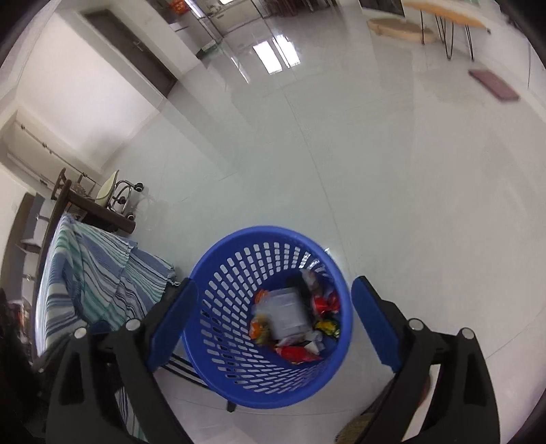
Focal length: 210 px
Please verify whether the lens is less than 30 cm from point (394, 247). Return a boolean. false
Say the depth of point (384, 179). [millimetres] Estimated at 516 mm.
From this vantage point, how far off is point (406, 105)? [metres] Its depth is about 0.577 m.
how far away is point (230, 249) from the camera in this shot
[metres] About 0.334 m from the camera.
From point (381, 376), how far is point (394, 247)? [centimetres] That's roughly 30.2 cm.
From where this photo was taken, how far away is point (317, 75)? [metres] 0.896 m.
